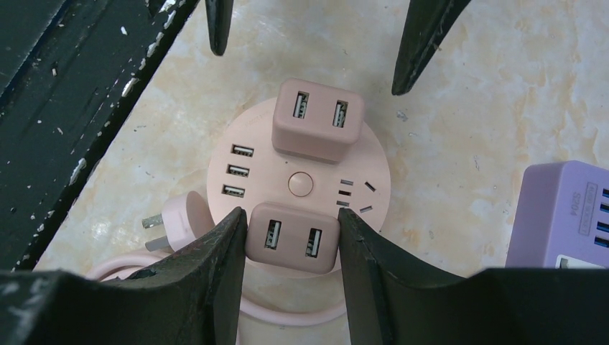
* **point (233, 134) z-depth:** 0.182 metres
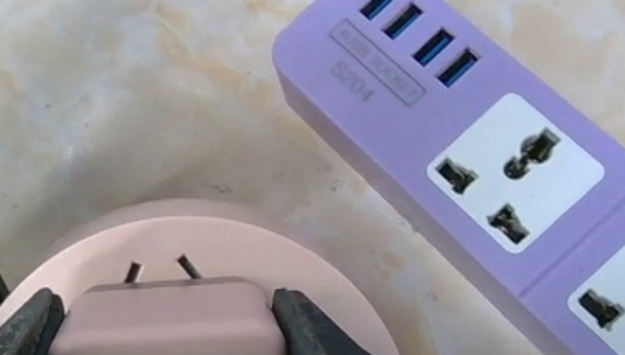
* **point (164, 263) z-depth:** 0.156 metres
